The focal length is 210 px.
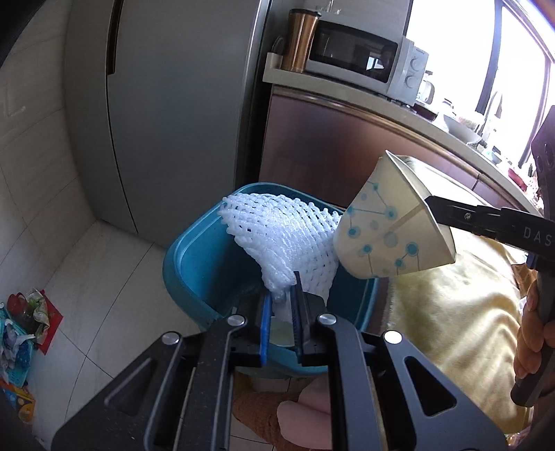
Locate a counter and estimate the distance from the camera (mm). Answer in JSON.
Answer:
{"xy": [398, 114], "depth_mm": 441}

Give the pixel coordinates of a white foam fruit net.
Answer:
(280, 232)

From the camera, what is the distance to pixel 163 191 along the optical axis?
0.665 m

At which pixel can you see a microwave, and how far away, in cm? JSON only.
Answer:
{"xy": [361, 56], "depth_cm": 49.2}

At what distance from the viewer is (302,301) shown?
0.091m

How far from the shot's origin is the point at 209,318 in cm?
13.3

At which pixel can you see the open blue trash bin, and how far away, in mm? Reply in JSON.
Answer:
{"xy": [184, 264], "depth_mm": 186}

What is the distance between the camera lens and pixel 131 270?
2.605 ft

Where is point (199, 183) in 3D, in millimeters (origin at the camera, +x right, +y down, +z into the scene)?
(-248, -125, 615)

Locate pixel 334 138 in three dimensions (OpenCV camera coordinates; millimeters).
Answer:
(149, -232, 537)

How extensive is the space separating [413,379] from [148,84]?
70.7 centimetres

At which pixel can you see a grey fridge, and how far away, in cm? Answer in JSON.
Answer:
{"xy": [166, 104], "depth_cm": 45.3}

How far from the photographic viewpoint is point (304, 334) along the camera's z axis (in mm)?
73

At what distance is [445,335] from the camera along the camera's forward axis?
0.098 metres

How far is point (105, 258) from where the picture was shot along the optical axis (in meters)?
0.791

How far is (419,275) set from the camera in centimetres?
14.9

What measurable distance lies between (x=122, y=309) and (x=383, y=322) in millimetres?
941

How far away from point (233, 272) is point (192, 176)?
413 millimetres

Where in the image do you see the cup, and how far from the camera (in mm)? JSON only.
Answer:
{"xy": [392, 222], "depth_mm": 121}

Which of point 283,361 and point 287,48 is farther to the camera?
point 287,48

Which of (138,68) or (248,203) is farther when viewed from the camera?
(138,68)

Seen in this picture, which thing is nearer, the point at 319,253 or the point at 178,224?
the point at 319,253

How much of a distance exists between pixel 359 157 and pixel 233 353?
0.592 metres
